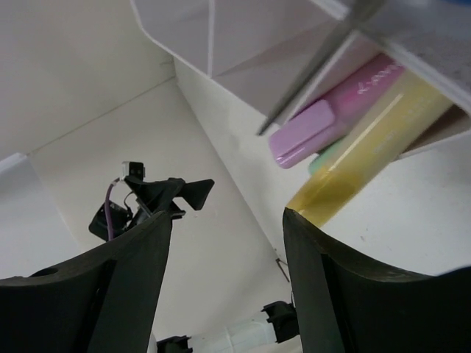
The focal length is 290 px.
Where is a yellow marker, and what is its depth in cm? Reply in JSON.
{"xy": [413, 104], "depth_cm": 10.6}
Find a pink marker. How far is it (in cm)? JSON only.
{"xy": [329, 119], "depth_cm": 14.5}
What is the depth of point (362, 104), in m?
0.136
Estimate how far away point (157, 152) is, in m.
0.991
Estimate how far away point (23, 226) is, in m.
0.937
